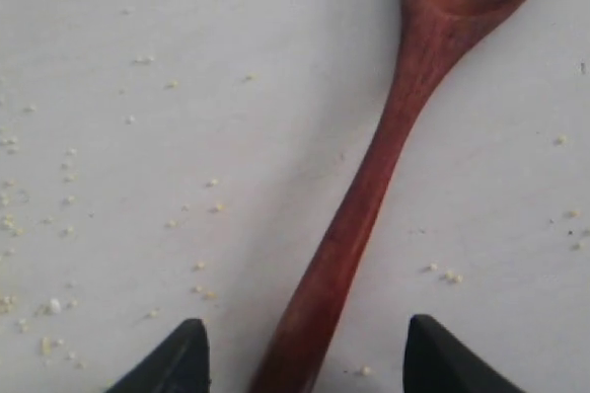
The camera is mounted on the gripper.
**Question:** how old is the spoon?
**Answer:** Can't tell the spoon's age from the photo.

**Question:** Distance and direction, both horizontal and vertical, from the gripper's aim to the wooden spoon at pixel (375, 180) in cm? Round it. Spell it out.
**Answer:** two centimetres right and three centimetres up

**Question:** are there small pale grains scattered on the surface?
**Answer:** Yes, small pale yellowish grains are scattered across it.

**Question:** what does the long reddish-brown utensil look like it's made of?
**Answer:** It looks like it's made of wood.

